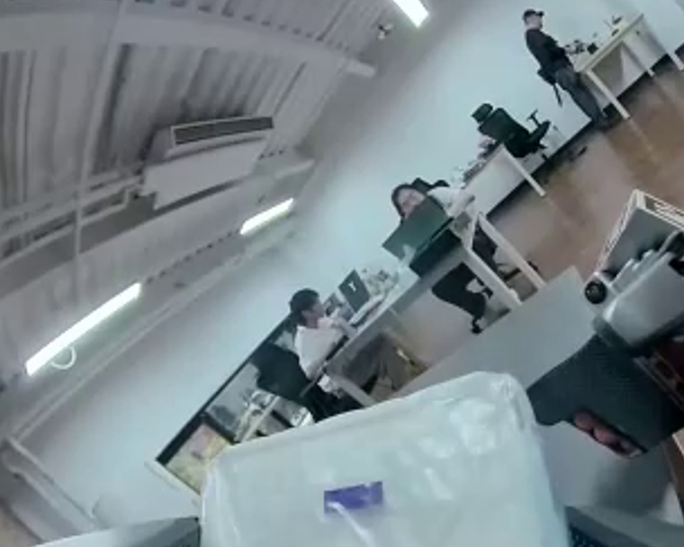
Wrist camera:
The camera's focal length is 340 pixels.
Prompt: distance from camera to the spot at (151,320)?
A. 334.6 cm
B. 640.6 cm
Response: A. 334.6 cm

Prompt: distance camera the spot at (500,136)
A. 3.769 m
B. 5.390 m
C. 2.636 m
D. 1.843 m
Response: A. 3.769 m

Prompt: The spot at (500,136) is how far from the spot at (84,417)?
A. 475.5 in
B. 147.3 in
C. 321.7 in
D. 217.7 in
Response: D. 217.7 in

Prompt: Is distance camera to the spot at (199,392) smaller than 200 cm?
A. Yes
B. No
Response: B. No

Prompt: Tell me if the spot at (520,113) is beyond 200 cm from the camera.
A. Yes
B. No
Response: A. Yes

